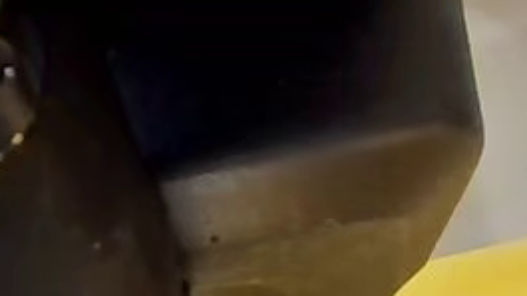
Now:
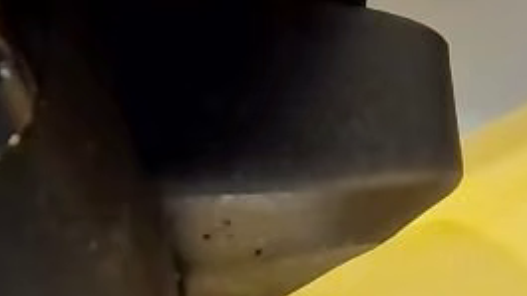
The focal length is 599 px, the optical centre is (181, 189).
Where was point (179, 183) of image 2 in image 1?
moved
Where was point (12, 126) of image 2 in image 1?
on the gripper
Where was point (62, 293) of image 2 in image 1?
on the gripper
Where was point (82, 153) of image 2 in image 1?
on the gripper
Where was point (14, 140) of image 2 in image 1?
on the gripper
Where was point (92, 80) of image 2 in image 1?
on the gripper
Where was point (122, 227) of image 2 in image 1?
on the gripper
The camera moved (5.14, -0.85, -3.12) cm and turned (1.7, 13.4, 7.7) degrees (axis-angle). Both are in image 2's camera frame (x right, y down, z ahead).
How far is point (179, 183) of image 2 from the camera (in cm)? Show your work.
Match in image 1: it moved, so can't triangulate
Depth by eye ≈ 8.2 cm
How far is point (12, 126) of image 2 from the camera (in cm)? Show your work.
Match in image 1: it moves with the camera, so can't triangulate
Depth by eye ≈ 6.2 cm
